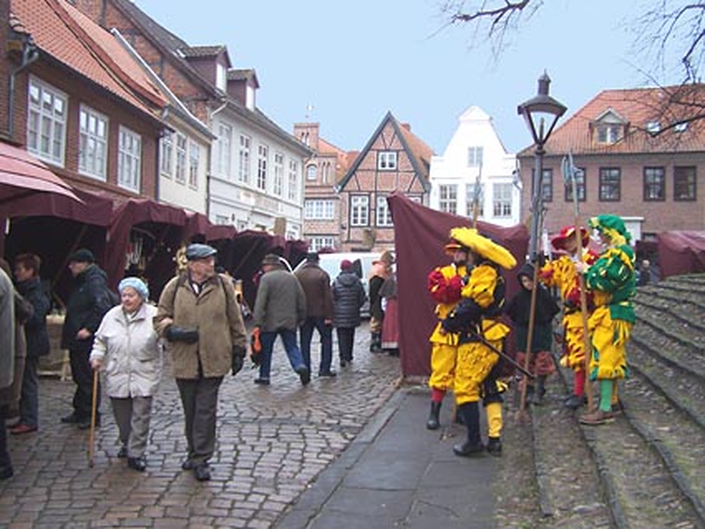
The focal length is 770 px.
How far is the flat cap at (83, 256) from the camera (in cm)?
772.0
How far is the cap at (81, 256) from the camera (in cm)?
772.0
